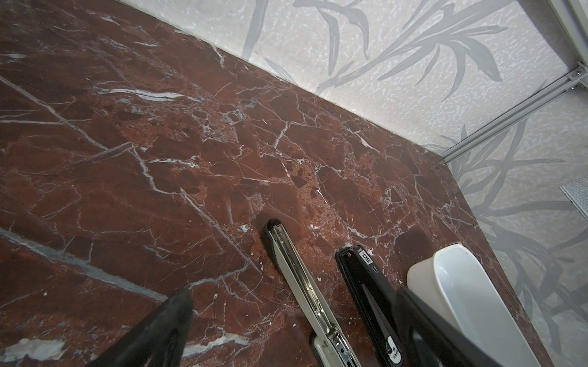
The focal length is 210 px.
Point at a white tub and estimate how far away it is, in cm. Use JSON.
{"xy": [448, 279], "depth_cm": 41.2}
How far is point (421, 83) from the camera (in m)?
0.577
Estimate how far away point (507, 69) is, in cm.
56.0
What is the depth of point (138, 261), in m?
0.203
